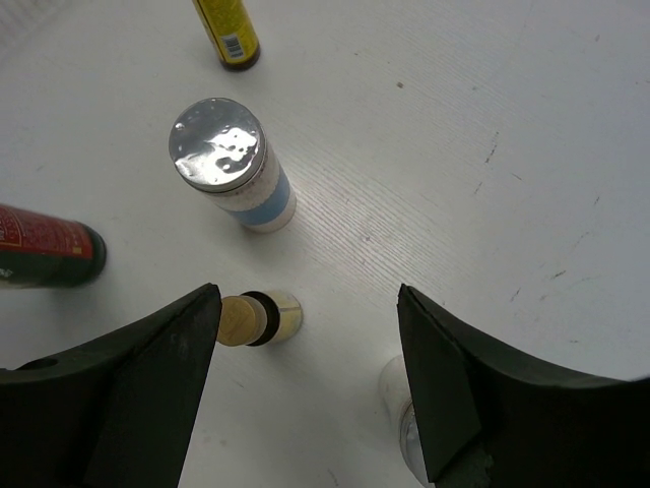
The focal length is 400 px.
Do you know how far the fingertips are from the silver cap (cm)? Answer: The silver cap sits 13.3 cm from the gripper's fingertips.
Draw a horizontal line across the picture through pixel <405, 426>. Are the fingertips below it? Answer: No.
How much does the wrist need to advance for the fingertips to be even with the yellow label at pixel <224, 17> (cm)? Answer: The fingertips would draw level with the yellow label at pixel <224, 17> after a forward move of 28.4 cm.
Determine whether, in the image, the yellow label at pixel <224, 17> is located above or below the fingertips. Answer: In the image, the yellow label at pixel <224, 17> is above the fingertips.
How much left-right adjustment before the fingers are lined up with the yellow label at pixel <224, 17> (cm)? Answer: The lateral offset of the yellow label at pixel <224, 17> from the gripper fingertips is 8.1 cm left.
